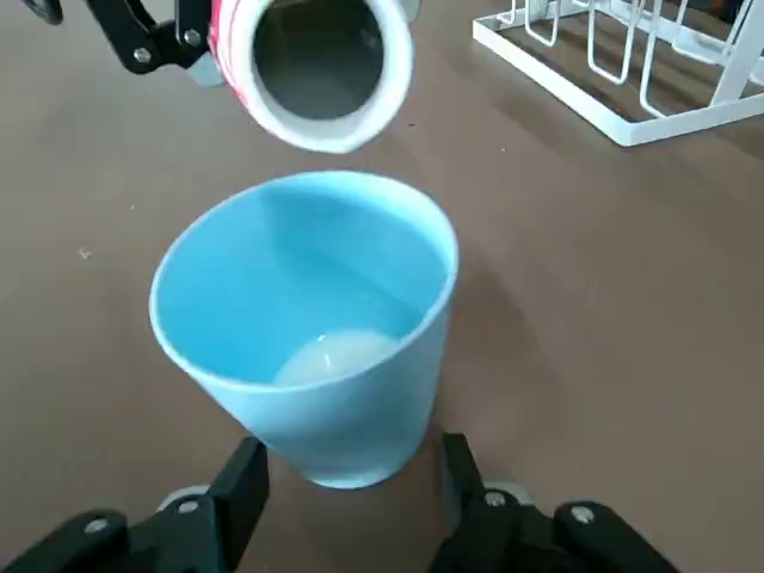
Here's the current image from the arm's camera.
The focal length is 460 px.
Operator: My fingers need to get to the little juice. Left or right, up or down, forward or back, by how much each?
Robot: left 8 millimetres, up 28 millimetres, forward 18 millimetres
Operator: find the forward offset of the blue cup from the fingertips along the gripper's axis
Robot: 15 millimetres
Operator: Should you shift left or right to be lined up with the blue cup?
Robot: left
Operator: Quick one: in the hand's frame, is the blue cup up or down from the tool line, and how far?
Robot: up 46 millimetres
